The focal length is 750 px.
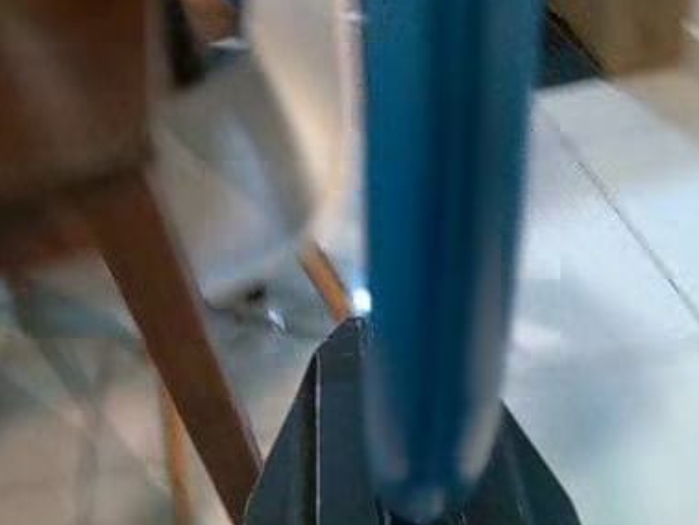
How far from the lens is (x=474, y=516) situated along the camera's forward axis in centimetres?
7.3

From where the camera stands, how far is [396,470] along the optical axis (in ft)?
0.21

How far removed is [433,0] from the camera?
49mm

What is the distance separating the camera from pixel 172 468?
966 millimetres

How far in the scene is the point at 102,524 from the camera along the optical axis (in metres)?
1.02

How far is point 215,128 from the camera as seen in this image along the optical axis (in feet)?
3.07

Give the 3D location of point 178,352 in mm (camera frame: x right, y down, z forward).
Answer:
(-120, 62, 525)

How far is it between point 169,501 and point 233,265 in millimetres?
440

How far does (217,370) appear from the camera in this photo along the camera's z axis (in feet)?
1.84

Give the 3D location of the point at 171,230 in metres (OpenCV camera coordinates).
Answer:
(-0.113, -0.021, 0.471)

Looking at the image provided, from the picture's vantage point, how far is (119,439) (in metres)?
1.13

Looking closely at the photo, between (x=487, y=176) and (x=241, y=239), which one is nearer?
(x=487, y=176)

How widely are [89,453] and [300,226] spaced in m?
0.58

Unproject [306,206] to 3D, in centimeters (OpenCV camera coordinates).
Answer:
(-4.6, -6.0, 77.7)

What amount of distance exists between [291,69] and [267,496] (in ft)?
2.68

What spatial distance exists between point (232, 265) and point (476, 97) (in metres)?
0.73

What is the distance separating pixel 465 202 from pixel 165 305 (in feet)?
1.51

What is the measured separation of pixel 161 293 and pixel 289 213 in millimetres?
324

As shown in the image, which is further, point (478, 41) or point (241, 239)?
point (241, 239)

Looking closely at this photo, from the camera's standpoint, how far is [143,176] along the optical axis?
1.422ft
